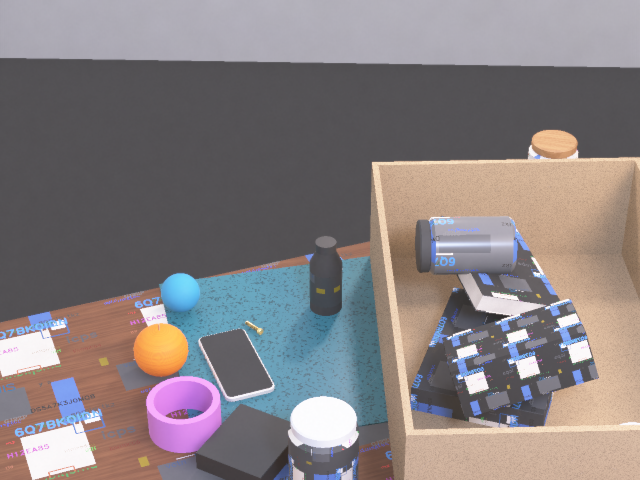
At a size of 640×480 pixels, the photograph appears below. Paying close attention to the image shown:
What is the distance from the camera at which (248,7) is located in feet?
14.754

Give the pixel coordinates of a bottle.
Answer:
(325, 278)

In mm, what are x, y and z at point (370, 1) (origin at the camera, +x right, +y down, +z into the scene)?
(171, -807, 4467)

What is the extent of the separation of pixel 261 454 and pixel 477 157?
8.290 feet

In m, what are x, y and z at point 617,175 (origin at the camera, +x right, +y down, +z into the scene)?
(0.445, -0.096, 1.973)

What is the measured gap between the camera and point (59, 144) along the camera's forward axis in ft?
13.526

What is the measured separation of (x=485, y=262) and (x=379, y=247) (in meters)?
0.153

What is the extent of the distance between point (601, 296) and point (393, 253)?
321 millimetres

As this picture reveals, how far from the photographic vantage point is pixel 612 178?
1976mm

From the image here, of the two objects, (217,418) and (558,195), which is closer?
(217,418)

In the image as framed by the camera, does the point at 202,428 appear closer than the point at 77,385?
Yes

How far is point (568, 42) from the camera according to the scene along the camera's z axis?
4520mm

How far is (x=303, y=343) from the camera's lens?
186.8cm

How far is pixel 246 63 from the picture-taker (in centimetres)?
459.7

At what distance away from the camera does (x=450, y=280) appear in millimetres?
1994

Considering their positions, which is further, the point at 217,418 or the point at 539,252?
the point at 539,252

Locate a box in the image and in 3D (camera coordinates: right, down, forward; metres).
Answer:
(246, 446), at (-0.092, 0.258, 1.650)

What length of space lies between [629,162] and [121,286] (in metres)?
1.830

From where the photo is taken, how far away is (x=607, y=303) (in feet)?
6.377
